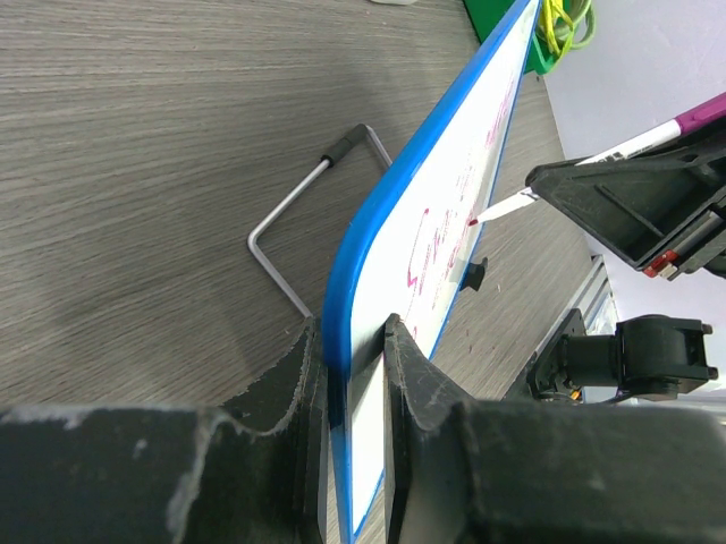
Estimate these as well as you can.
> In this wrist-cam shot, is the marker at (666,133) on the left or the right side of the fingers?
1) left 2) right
2
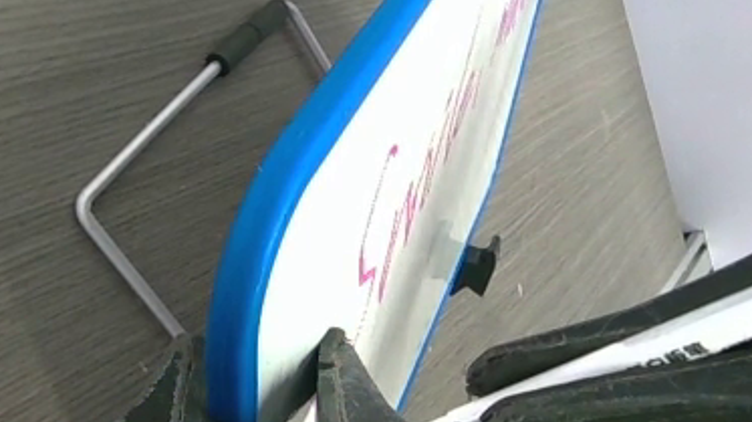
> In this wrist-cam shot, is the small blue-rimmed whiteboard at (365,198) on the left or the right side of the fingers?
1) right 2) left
1
